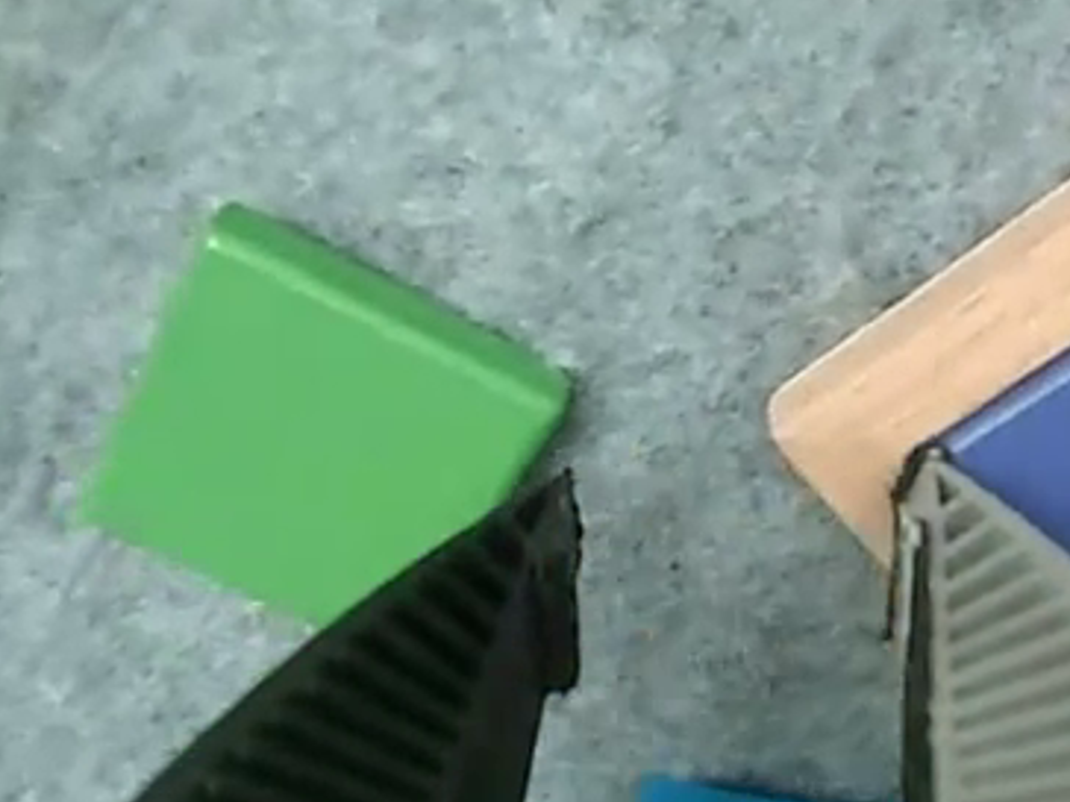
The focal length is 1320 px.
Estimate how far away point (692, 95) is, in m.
0.119
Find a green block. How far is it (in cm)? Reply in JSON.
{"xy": [321, 424], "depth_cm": 12.3}
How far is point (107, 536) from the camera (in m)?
0.140
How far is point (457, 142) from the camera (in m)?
0.122
